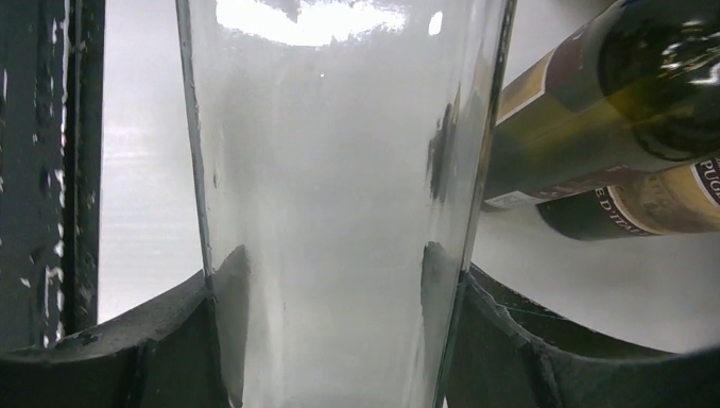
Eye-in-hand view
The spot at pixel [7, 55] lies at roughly 12.1 inches from the camera.
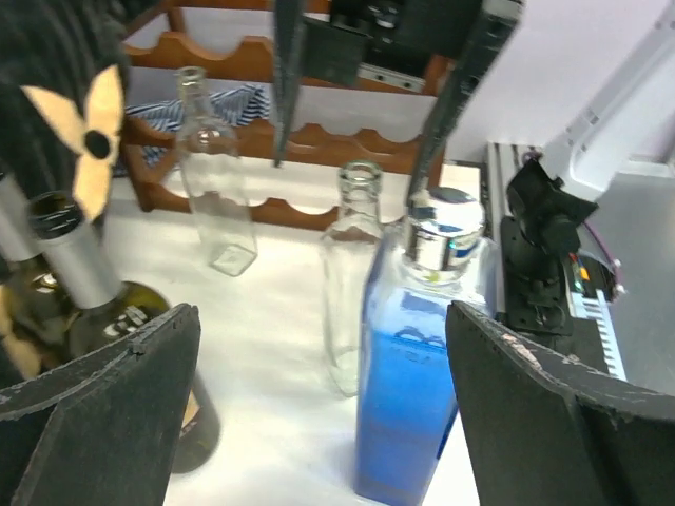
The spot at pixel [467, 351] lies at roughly 5.0 inches from the camera.
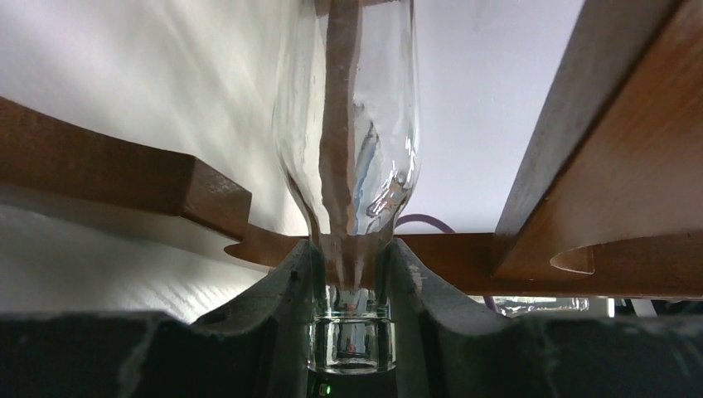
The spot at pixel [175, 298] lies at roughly 5.0 inches from the camera.
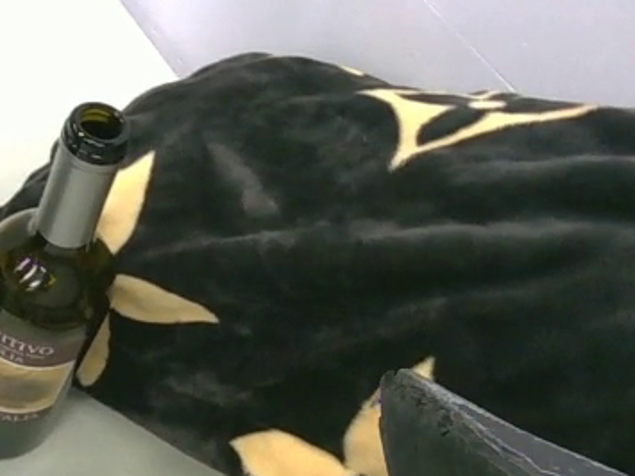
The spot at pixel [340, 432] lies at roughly 15.3 inches from the camera.
